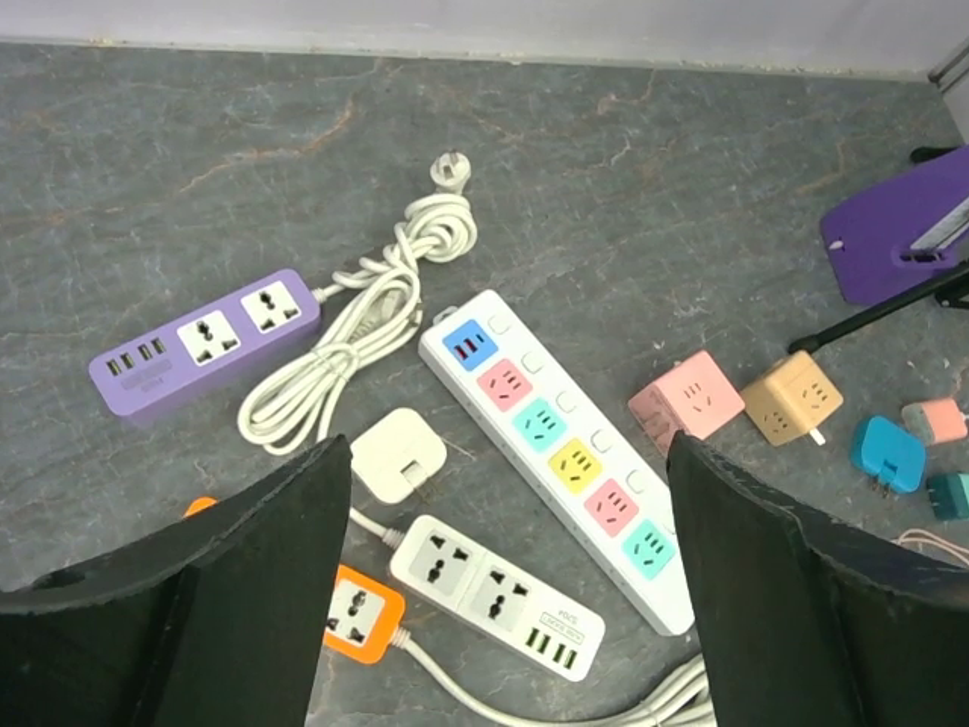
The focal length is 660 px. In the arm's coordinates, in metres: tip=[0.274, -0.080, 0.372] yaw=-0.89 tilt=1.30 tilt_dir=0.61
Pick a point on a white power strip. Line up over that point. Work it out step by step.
White power strip: at (604, 492)
Going straight down, the gripper lands at: (406, 583)
Offset right in the picture ≈ 0.147 m
Offset up in the picture ≈ 0.069 m
Picture right, in the arm's axes = (cos(yaw), sin(yaw)) = (cos(-0.89), sin(-0.89)) = (0.629, -0.777)
Picture up, in the arm's axes = (-sin(yaw), cos(yaw)) = (0.777, 0.629)
Move = offset right × picture right + offset up × picture up = 0.147 × (0.629, -0.777) + 0.069 × (0.777, 0.629) = (0.146, -0.071) m
Goal = tip + move = (0.274, -0.080) + (0.146, -0.071) = (0.420, -0.151) m
Length of the move = √(0.146² + (-0.071)²) = 0.162 m
Lined up to begin with (within 0.02 m)? 0.162 ≥ 0.02, so no
